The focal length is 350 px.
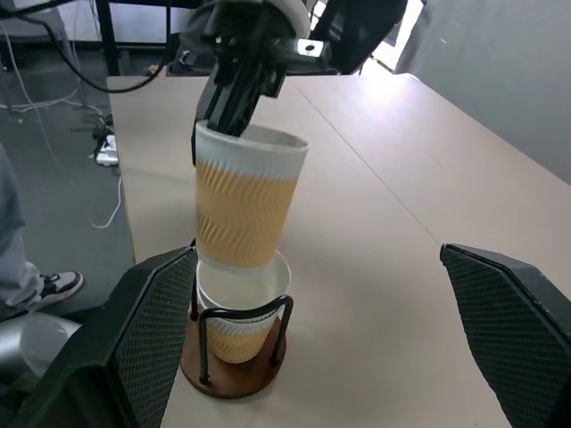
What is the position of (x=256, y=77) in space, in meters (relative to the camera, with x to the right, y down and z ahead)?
(-0.015, -0.085, 0.218)

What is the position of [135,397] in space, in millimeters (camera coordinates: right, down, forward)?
(-26, 33, 63)

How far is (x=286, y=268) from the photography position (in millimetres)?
277

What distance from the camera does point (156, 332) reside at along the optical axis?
7.4 centimetres

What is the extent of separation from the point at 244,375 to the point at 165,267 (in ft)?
0.87

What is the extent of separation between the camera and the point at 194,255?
10.3 centimetres

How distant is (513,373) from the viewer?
0.235 ft

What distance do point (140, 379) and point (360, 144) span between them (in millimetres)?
639

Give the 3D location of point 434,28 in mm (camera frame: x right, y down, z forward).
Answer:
(453, -550, 1030)

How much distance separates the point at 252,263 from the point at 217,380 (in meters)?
0.14

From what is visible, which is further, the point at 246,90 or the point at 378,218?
the point at 378,218

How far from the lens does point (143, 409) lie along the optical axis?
2.58 inches

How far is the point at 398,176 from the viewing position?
0.60 m

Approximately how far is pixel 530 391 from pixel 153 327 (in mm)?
75

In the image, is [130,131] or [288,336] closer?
[288,336]

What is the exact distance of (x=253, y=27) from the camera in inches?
8.15

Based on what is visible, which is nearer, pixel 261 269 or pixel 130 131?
pixel 261 269

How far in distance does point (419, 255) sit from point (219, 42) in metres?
0.38

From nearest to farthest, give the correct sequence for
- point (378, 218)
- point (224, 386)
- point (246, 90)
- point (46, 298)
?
point (246, 90) < point (224, 386) < point (378, 218) < point (46, 298)

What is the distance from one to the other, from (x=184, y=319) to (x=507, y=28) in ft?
3.57

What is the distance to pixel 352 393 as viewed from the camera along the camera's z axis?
0.33m

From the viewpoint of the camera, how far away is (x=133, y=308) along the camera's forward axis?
0.220ft

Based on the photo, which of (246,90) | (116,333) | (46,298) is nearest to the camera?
(116,333)
